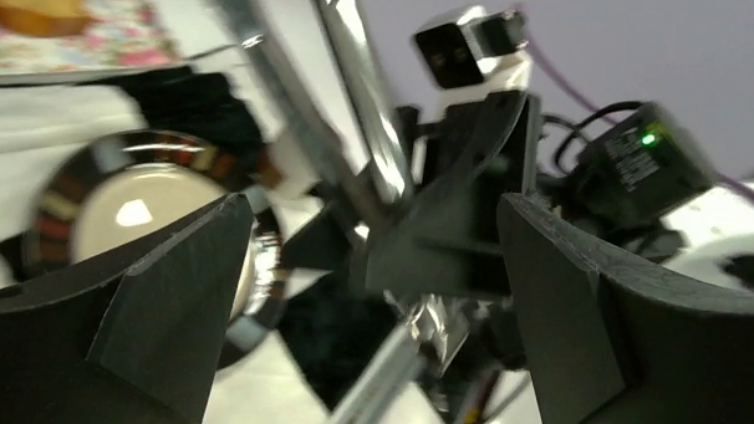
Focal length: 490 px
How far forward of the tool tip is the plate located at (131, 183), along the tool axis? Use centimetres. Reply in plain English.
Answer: To be level with the plate located at (131, 183), the gripper must still advance 16.3 cm.
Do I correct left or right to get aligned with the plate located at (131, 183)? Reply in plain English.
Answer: Aligning the TCP with the plate located at (131, 183) requires a shift to the left.
